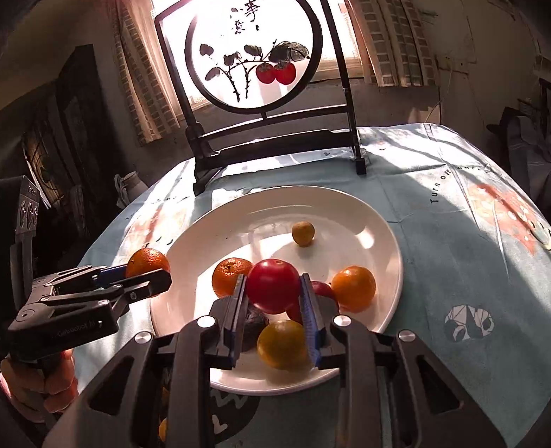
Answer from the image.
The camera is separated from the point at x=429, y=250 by 18 cm.
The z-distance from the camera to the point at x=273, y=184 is 38 cm.
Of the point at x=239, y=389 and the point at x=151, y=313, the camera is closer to the point at x=239, y=389.
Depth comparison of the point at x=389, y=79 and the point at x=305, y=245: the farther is the point at x=389, y=79.
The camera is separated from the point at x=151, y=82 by 85 cm.
